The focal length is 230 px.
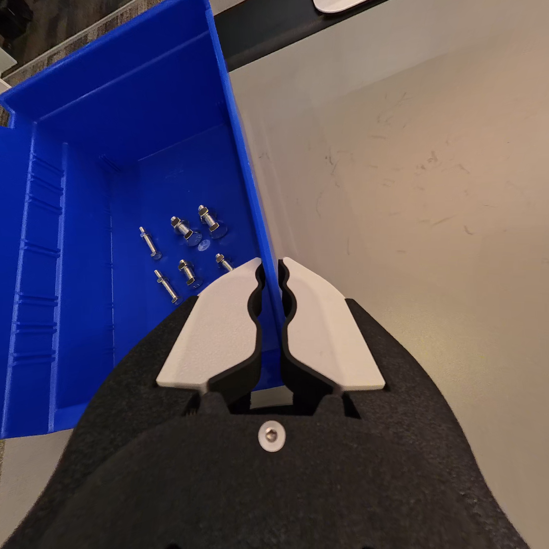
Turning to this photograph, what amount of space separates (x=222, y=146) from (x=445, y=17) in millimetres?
258

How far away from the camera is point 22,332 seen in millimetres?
177

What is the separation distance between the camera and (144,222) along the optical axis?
0.869ft

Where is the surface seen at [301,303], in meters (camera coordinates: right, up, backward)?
(0.011, -0.012, -0.093)

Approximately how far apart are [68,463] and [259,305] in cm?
7.2

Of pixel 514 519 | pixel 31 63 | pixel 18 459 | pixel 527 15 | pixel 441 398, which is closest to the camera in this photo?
pixel 441 398

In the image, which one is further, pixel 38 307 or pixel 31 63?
pixel 31 63

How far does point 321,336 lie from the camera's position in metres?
0.078

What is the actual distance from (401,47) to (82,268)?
39.5cm

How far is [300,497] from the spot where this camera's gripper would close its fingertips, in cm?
11.4

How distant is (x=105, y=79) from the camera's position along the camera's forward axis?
21.2cm

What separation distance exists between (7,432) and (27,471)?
0.133 metres

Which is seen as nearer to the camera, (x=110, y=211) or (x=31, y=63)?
(x=110, y=211)

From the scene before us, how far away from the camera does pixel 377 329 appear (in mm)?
82

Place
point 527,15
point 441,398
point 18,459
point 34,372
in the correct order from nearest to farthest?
point 441,398 < point 34,372 < point 527,15 < point 18,459

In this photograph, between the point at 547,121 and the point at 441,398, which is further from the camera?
the point at 547,121

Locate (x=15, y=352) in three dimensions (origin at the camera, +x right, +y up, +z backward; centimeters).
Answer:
(-19.3, -5.8, -17.1)

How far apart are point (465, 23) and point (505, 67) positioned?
6.7 centimetres

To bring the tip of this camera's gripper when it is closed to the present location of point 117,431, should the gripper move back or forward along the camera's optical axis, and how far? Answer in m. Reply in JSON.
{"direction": "back", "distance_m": 0.092}

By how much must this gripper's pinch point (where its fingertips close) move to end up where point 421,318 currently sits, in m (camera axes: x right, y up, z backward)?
(0.113, -0.041, -0.032)

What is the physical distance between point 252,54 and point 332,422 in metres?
0.390

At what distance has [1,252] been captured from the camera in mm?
180

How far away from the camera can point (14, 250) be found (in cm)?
18.8

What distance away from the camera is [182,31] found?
19.4 cm

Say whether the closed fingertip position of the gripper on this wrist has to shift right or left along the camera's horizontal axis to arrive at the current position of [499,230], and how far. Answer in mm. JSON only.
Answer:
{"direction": "right", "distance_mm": 173}

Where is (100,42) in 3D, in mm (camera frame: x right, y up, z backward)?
(-144, 192, -191)

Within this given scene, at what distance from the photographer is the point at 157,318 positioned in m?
0.230
